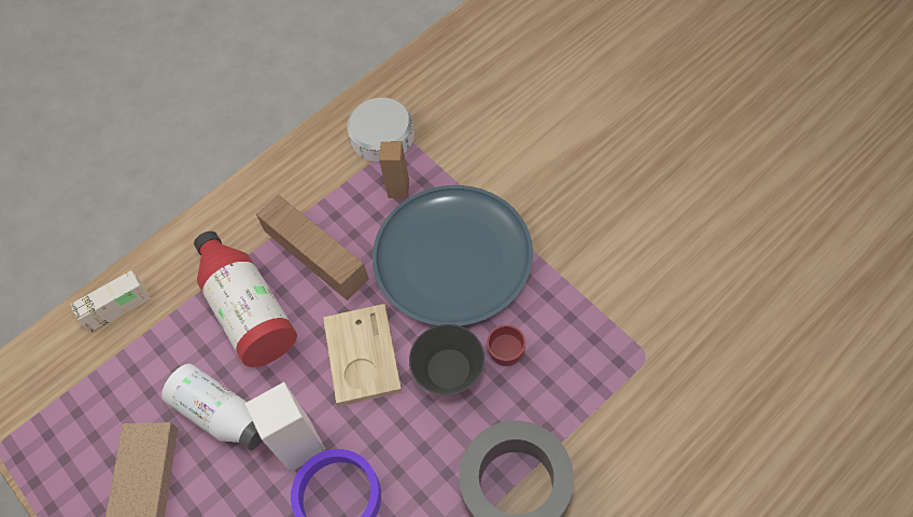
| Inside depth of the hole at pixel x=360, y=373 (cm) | 0.5 |
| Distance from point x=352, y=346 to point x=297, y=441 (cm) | 14.6 |
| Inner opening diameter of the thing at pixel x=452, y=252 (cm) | 18.4 |
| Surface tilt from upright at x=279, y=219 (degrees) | 90 |
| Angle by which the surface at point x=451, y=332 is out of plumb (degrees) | 28 |
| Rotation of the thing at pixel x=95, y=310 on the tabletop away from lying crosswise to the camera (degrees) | 33 |
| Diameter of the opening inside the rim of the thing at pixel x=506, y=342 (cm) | 3.9 |
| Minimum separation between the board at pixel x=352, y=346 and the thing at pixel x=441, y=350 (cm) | 2.5 |
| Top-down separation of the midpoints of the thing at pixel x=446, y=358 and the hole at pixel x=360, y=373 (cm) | 10.0 |
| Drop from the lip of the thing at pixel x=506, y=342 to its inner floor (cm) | 1.9 |
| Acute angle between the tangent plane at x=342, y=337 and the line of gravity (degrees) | 90 |
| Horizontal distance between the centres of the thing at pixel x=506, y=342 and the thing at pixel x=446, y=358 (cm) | 7.0 |
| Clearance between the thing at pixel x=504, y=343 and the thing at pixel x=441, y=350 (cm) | 1.1 |
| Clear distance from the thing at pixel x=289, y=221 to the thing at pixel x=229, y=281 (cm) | 4.2 |
